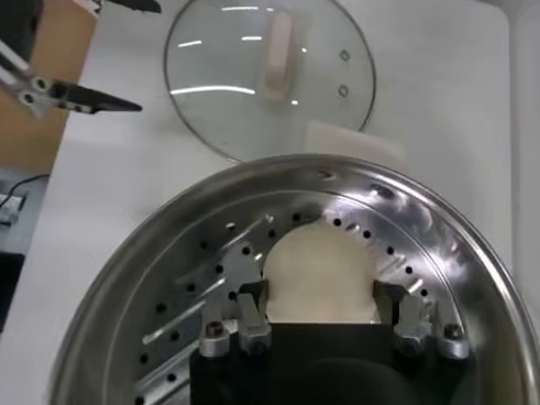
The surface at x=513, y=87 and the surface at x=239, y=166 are 0.512 m apart.
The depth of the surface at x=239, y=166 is 0.219 m.
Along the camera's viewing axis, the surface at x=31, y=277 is 0.410 m out.
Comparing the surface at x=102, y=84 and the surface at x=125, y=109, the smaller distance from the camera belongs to the surface at x=125, y=109.
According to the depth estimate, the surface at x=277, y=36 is 0.409 m from the camera.
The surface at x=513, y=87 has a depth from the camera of 0.514 m.
